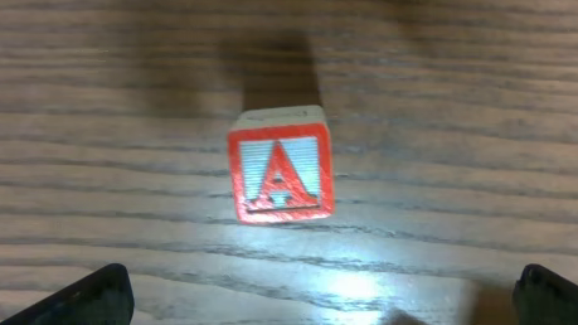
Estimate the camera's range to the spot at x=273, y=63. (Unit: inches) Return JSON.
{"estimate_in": 5.6}
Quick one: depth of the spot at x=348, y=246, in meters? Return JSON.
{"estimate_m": 0.163}
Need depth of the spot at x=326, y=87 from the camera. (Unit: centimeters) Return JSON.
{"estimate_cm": 14.4}
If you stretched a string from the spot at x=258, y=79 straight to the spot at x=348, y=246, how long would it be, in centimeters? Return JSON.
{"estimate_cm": 7.3}
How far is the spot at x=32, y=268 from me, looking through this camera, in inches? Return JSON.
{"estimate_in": 6.7}
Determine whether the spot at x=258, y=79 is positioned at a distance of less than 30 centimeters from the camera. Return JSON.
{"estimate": true}
